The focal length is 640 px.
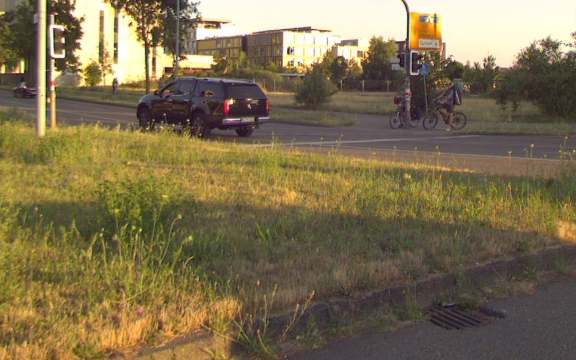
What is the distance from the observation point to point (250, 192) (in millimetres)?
7852

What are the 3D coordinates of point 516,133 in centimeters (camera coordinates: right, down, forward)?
(819, -158, 2258)

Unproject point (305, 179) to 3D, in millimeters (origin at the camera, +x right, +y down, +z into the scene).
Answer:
(240, -19, 8756)

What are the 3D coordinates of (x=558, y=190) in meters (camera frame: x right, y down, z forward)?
(3.36, 0.12, 7.88)

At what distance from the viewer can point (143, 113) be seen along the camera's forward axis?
21707mm

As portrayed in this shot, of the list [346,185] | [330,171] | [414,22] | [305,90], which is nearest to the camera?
[346,185]

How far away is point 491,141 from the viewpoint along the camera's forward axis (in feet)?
62.3

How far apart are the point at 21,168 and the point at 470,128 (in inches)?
704

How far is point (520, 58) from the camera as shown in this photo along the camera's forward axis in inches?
1211

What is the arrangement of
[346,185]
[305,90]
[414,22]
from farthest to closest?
1. [305,90]
2. [414,22]
3. [346,185]

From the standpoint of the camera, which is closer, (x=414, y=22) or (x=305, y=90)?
(x=414, y=22)

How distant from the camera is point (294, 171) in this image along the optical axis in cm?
862

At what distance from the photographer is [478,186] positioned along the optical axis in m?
8.16

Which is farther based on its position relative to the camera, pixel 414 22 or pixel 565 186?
pixel 414 22

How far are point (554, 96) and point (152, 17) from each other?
86.1 ft

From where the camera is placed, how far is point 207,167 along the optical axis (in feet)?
32.3

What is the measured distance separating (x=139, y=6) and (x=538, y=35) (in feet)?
85.1

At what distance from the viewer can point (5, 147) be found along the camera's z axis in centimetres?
1265

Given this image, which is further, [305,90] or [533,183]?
[305,90]

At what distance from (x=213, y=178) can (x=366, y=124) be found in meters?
19.0

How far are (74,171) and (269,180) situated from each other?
2.73m

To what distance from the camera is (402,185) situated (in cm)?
821

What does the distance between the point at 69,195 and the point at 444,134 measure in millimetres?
16558
